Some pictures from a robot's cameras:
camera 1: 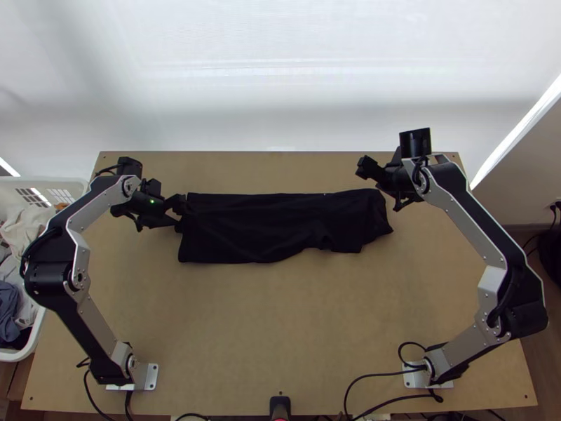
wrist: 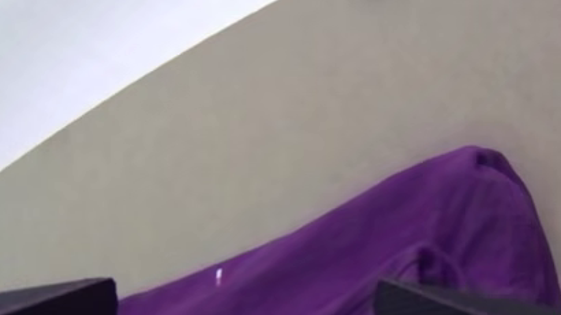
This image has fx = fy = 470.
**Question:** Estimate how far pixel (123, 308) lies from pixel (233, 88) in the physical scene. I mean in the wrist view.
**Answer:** 17.3 centimetres.

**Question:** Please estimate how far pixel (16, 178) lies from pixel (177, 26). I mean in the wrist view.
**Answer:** 22.1 centimetres.

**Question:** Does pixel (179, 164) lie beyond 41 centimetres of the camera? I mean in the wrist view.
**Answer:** No.

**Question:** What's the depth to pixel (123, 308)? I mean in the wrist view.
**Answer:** 29.9 centimetres.

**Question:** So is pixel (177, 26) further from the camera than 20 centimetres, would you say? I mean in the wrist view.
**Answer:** Yes.

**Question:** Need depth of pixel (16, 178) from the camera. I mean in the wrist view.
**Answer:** 41.7 centimetres.

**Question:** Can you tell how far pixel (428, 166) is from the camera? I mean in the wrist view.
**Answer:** 23.1 centimetres.

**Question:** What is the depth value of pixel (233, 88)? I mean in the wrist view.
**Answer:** 33.0 centimetres.

